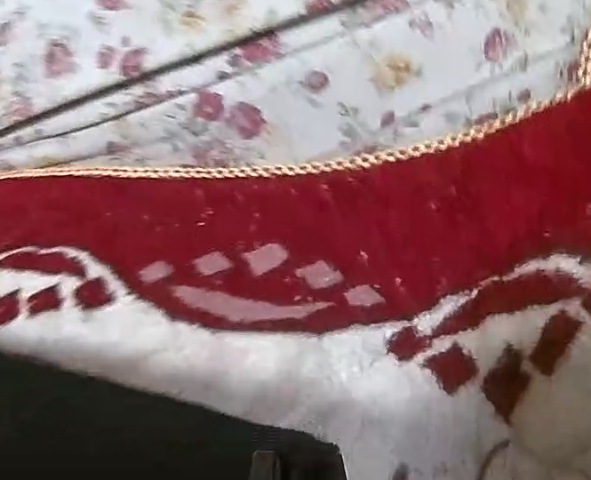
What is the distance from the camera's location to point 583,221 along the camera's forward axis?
0.21 metres

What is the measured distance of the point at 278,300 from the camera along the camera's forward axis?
0.27 m

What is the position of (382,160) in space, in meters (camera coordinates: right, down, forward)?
(0.052, -0.049, 0.328)

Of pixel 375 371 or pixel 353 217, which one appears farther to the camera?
pixel 353 217

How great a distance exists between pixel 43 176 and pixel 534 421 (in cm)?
36.4

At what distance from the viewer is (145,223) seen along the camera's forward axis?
1.075ft

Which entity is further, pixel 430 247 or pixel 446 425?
pixel 430 247

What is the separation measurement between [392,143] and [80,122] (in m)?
0.21

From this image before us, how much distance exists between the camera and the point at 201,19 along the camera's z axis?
0.32 meters

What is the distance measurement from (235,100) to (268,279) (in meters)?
0.12

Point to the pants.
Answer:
(33, 439)

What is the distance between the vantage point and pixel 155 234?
1.043ft

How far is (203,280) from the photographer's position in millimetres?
283

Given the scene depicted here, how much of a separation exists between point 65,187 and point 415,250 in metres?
0.25

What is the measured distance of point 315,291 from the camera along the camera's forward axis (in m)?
0.27

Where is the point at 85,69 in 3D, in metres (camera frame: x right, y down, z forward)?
(-0.140, -0.120, 0.345)

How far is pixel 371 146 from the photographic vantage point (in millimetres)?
333

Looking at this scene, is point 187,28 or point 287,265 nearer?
point 287,265
